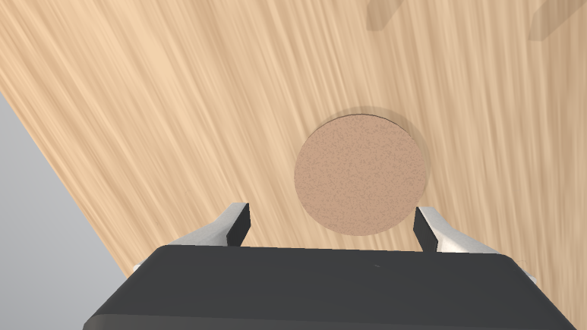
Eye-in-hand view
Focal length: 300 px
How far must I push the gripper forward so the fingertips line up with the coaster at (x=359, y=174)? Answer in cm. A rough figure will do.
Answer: 6 cm.
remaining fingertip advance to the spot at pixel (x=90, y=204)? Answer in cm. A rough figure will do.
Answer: 8 cm.
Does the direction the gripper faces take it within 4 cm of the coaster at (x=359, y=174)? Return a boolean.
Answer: True
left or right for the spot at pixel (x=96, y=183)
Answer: Left.
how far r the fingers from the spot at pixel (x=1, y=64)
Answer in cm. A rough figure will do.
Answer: 23 cm.
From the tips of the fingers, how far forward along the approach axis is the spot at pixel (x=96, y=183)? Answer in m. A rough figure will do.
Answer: 0.08 m.
